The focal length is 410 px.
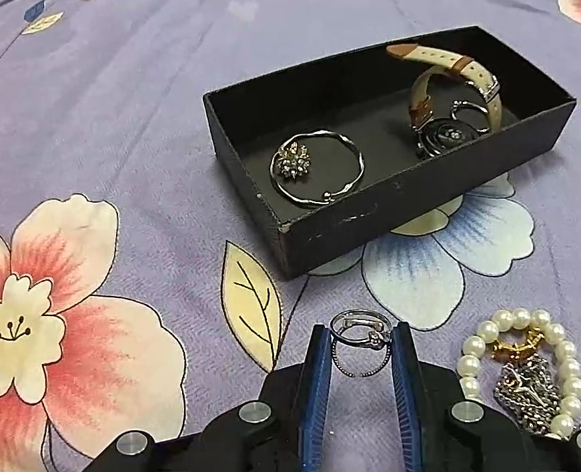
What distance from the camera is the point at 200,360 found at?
0.513 ft

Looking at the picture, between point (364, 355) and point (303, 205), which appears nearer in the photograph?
point (364, 355)

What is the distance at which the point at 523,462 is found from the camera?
57 mm

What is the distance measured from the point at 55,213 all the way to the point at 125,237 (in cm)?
4.9

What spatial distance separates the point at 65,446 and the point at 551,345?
0.21m

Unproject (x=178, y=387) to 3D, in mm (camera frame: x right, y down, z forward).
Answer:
(-45, 58, 149)

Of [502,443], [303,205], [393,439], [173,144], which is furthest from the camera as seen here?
[173,144]

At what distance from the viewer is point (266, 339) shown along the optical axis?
0.16m

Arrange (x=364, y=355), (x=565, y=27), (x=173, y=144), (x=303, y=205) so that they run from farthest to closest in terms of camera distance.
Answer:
(x=565, y=27), (x=173, y=144), (x=303, y=205), (x=364, y=355)

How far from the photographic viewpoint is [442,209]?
0.20 m

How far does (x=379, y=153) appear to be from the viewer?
0.730 feet

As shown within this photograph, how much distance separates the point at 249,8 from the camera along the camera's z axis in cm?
32.5

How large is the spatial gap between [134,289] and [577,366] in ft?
0.64

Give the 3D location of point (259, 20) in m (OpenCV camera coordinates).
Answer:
(-0.033, -0.180, 0.312)

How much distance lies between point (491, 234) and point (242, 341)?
5.18 inches

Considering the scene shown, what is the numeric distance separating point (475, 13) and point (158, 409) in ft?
1.33

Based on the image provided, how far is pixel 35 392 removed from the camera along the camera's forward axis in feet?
0.46

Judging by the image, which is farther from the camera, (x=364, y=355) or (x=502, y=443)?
(x=364, y=355)

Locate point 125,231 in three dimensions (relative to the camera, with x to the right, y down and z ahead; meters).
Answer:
(-0.082, -0.002, 0.192)

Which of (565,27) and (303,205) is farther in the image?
(565,27)

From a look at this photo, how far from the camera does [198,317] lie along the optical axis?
168 mm

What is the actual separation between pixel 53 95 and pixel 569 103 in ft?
1.14

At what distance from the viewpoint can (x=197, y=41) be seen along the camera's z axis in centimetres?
29.2
